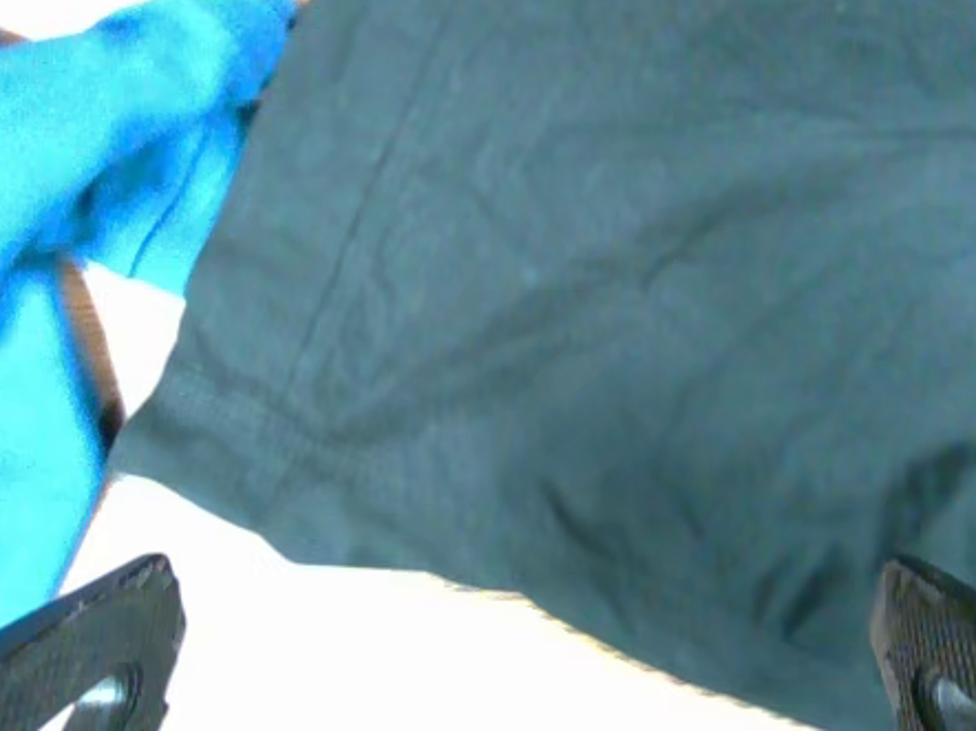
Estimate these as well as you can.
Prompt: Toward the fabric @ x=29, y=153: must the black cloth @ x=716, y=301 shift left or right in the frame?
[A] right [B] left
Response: [B]

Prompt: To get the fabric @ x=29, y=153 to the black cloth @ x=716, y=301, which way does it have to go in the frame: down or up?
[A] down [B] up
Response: [A]

